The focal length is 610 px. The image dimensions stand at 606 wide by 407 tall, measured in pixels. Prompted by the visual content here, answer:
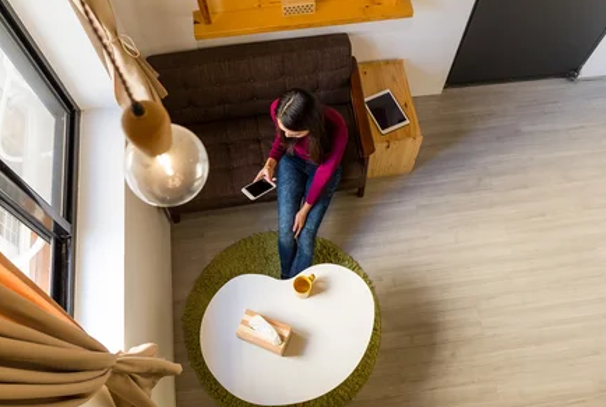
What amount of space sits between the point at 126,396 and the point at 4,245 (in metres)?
0.77

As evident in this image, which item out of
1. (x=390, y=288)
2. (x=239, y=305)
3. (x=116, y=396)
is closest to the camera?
(x=116, y=396)

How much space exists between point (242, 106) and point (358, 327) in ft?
4.79

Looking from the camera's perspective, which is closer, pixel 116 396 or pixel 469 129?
pixel 116 396

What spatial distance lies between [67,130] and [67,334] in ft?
4.84

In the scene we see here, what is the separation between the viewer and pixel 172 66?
332 cm

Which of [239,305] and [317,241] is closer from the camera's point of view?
[239,305]

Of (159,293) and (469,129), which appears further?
(469,129)

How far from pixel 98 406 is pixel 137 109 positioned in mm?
1617

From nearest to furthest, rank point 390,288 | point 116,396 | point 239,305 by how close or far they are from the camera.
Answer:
point 116,396 < point 239,305 < point 390,288

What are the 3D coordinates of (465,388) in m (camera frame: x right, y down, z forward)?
(0.91, 1.03, 3.39)

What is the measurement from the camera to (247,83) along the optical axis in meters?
3.44

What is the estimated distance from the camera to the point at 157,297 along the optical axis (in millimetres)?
3299

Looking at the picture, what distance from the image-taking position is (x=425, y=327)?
3520mm

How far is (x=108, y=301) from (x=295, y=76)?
1615 mm

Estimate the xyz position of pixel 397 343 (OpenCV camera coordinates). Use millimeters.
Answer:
(543, 803, 3484)

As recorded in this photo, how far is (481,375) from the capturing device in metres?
3.41

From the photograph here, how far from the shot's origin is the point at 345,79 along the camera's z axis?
11.6 feet

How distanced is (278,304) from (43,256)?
43.7 inches

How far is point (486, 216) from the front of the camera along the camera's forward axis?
3.83m

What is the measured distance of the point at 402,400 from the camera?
3.35 m

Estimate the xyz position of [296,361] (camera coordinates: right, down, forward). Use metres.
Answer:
(-0.03, 0.76, 2.95)

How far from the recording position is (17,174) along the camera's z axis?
2535mm
